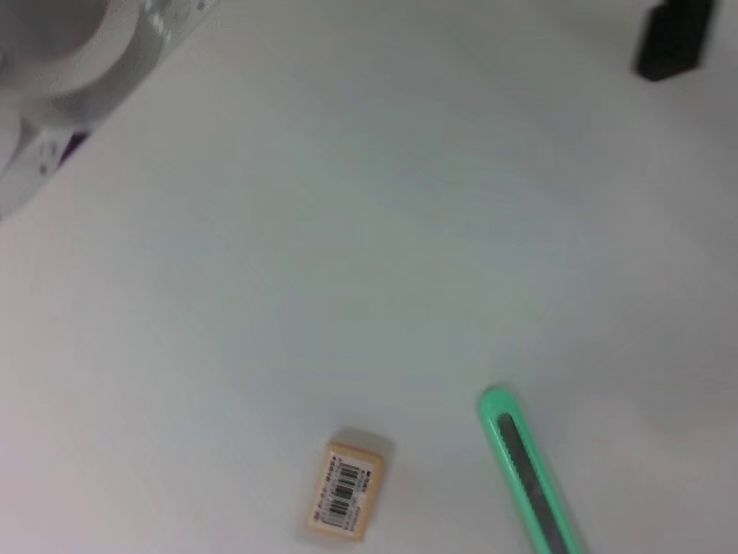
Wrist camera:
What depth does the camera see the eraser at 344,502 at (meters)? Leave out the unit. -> 0.27
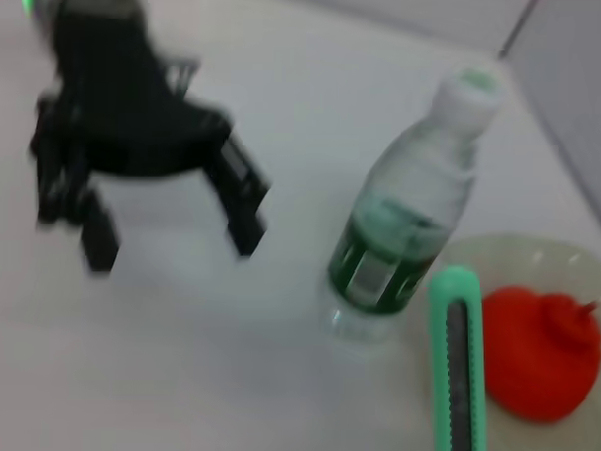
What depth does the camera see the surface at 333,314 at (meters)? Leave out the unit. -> 0.41
